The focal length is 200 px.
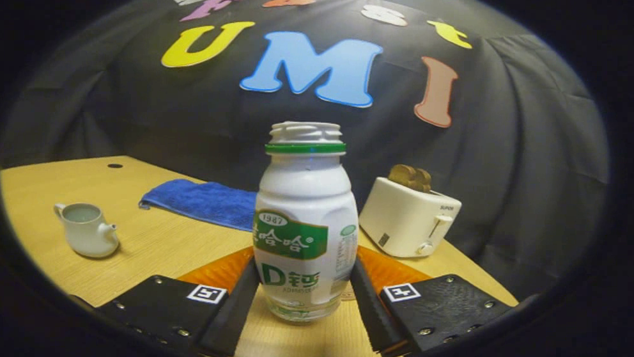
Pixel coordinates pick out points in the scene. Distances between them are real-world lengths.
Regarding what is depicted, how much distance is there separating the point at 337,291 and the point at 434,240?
294 millimetres

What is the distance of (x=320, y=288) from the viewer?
9.9cm

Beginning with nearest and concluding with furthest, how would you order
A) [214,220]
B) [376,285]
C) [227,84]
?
1. [376,285]
2. [214,220]
3. [227,84]

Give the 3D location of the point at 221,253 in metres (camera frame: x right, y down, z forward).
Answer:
(-0.123, 0.114, 0.215)

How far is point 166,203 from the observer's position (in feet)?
0.87

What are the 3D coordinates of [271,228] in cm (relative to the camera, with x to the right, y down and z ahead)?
(-2.1, 2.7, 8.9)

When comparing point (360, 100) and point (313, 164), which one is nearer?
point (313, 164)

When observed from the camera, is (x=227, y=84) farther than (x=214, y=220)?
Yes

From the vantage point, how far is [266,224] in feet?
0.29

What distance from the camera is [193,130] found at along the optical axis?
1.451ft

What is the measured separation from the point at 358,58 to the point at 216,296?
586 mm

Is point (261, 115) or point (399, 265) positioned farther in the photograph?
point (261, 115)

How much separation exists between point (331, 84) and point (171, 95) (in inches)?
18.90

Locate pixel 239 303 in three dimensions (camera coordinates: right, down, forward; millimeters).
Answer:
(-36, 72, 71)

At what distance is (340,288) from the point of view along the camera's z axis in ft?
0.37

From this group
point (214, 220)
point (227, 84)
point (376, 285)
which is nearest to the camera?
point (376, 285)

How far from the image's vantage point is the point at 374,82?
43.8 cm

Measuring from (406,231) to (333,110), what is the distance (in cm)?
35.0

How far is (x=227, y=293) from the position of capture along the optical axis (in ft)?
0.22

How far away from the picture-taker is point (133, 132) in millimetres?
424

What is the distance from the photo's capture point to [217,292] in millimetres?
63

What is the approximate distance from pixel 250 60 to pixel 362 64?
0.30 m

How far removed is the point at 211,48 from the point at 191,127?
30.5 cm
